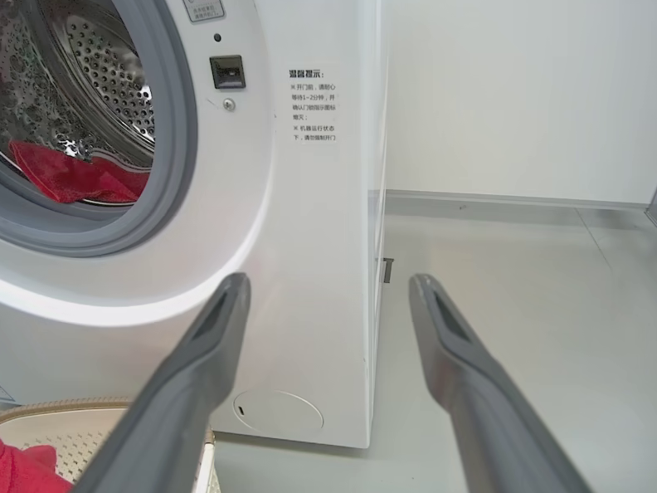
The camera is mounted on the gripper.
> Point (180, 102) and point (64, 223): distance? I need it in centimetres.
20.3
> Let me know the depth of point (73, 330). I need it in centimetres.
41.4
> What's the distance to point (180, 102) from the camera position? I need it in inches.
11.3
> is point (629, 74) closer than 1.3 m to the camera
yes
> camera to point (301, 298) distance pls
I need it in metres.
0.351
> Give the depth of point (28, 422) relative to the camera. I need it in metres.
0.412
